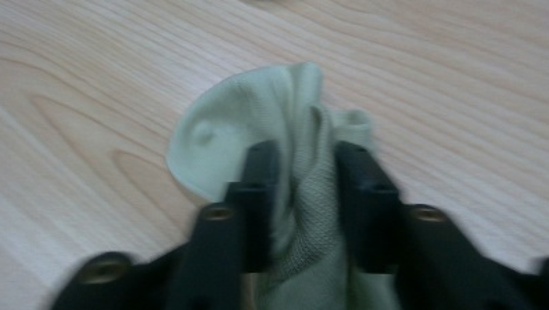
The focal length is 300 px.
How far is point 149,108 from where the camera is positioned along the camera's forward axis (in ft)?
0.42

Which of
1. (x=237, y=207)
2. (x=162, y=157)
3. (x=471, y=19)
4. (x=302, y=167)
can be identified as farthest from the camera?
(x=471, y=19)

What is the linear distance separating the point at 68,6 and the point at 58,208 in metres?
0.11

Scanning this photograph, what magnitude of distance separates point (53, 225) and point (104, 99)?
0.05m

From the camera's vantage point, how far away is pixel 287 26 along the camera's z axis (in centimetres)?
15.0

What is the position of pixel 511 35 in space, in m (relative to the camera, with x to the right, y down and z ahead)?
(0.121, -0.062, 0.152)

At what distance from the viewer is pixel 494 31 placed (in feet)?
0.50

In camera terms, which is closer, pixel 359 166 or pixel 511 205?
pixel 359 166

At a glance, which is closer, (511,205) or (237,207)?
(237,207)

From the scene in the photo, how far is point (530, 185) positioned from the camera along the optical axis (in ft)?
0.38

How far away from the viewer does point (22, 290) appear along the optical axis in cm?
9.7

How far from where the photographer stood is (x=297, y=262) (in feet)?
0.27

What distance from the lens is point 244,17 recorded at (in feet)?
0.50

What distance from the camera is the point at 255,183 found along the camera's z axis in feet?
0.25

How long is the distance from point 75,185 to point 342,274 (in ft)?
0.33

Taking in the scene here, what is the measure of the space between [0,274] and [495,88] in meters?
0.21

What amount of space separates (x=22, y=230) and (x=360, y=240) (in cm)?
11.5

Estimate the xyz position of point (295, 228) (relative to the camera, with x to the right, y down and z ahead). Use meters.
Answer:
(0.006, 0.022, 0.089)

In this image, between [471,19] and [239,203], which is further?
[471,19]

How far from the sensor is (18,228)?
0.11 m

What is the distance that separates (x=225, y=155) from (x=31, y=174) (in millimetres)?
79

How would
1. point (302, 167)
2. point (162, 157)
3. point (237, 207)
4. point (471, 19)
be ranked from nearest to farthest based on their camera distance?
point (237, 207) < point (302, 167) < point (162, 157) < point (471, 19)

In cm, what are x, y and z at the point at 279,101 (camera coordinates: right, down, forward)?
(0.2, -2.0, 10.9)
